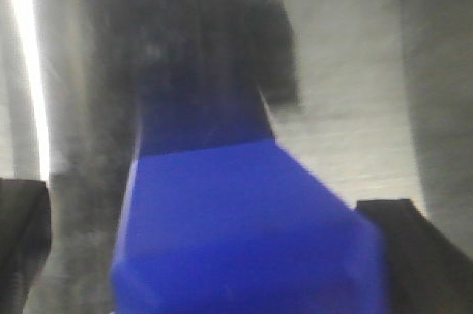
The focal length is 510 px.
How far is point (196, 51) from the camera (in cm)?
13.1
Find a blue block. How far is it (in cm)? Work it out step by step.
Location: (248, 275)
Endpoints: (114, 259), (382, 259)
Span in the image = 382 - 114 = 268 px
Real span ~ 4.1 cm
Depth = focal length * real span / span in the image = 510 * 4.1 / 268 = 7.8 cm
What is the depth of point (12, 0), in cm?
12.4
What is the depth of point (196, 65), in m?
0.13
